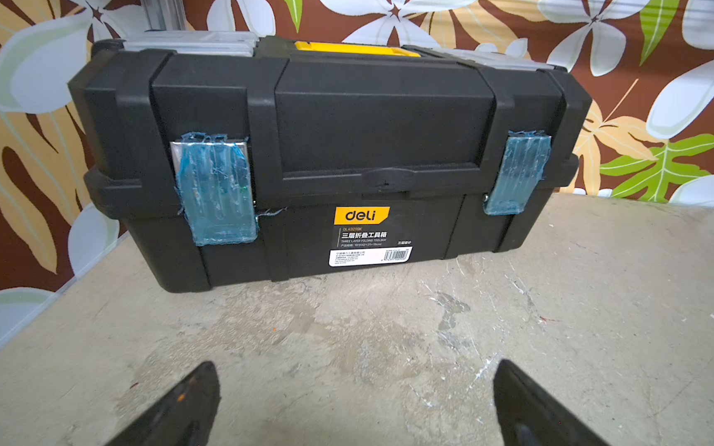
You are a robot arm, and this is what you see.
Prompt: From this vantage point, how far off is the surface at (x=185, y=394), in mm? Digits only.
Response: 79

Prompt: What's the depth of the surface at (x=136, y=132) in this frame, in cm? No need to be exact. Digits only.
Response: 17

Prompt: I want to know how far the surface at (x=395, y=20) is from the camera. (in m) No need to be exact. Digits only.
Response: 0.39

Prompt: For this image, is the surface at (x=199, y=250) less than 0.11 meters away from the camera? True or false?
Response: false

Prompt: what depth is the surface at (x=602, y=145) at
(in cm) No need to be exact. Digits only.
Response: 47

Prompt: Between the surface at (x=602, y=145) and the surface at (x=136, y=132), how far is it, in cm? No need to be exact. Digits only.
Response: 63

